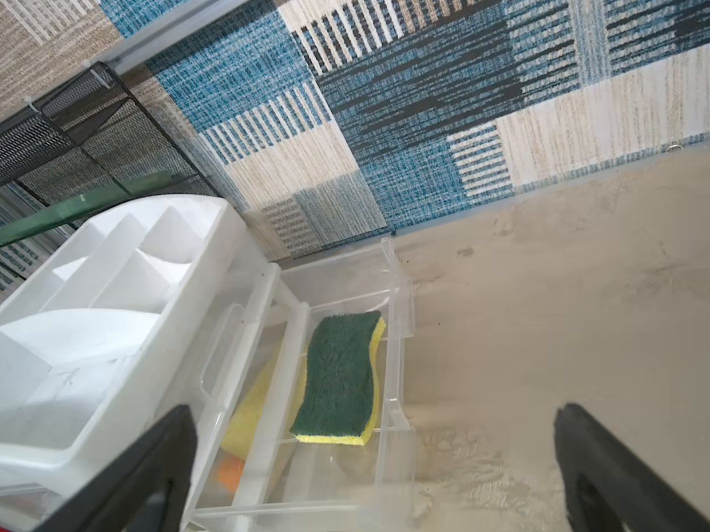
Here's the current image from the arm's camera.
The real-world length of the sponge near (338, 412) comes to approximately 0.110 metres.
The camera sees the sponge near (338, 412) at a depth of 0.322 metres.
